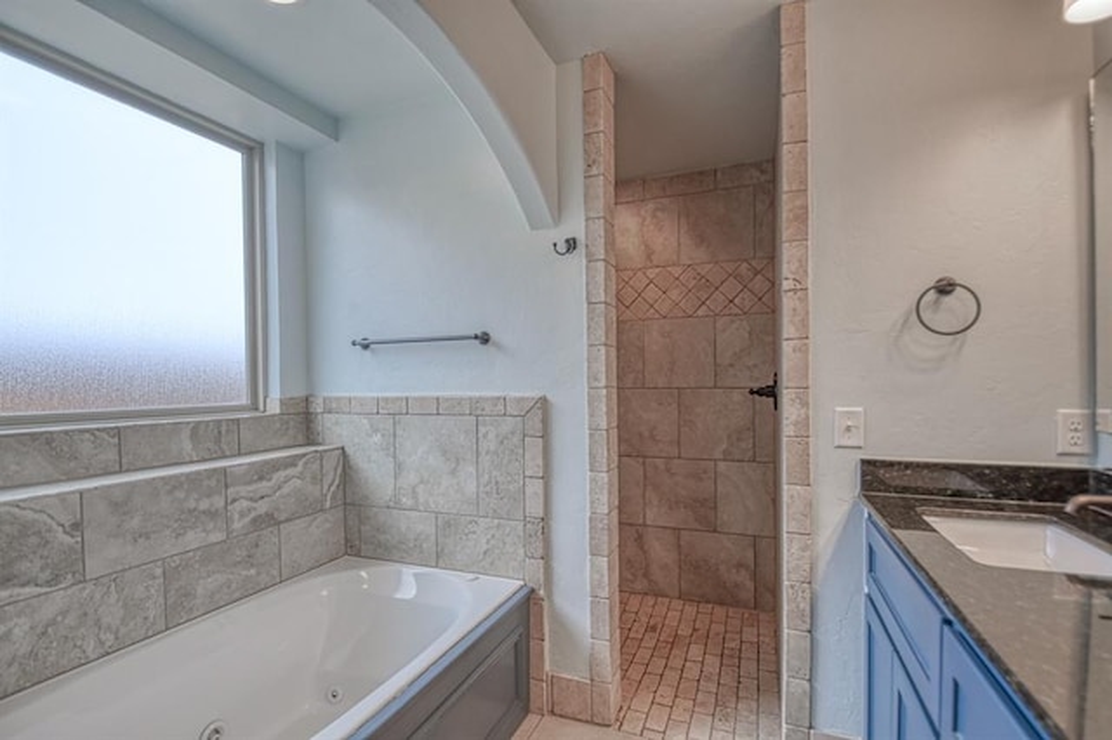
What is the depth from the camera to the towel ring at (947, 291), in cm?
161.2
